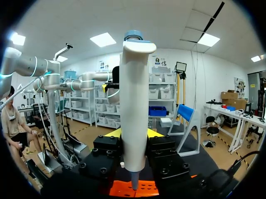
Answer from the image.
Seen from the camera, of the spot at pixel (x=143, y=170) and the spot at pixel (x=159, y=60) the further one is the spot at pixel (x=159, y=60).
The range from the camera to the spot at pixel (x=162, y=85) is 246 cm.
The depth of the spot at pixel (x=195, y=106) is 233 cm.
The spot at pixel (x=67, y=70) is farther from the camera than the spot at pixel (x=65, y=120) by 100 cm.
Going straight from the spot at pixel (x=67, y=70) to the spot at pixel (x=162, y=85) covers 467 cm.
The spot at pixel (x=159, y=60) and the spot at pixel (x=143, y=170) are 284 cm apart.
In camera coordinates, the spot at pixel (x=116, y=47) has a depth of 261 cm.
